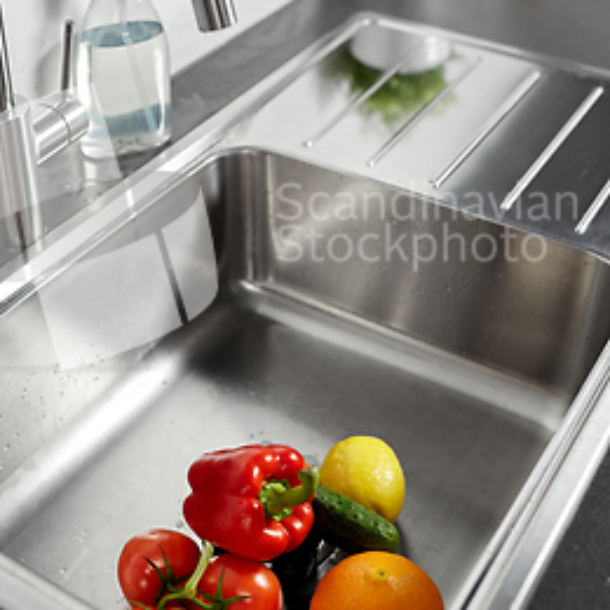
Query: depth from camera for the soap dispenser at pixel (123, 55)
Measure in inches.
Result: Roughly 50.1 inches.
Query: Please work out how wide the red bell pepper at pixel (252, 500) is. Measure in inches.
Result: roughly 3.2 inches
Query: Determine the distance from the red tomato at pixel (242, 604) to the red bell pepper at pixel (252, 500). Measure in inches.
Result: Approximately 2.5 inches.
